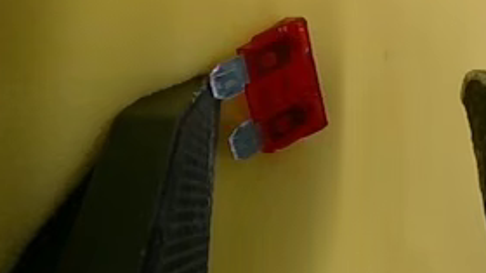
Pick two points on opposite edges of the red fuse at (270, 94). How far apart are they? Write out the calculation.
Real size ≈ 1.6 cm
Edge pixels: (253, 39), (287, 145)
Size in the image = sqrt((287 - 253)^2 + (145 - 39)^2) = 111 px
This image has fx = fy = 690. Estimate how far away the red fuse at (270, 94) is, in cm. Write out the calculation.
Depth = focal length * real size / size in the image = 690 * 1.6 / 111 = 9.9 cm
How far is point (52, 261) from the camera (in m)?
0.063
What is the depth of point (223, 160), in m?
0.097
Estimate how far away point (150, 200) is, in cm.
6.4
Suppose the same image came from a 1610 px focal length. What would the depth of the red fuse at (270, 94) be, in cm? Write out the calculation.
Depth = focal length * real size / size in the image = 1610 * 1.6 / 111 = 23.2 cm
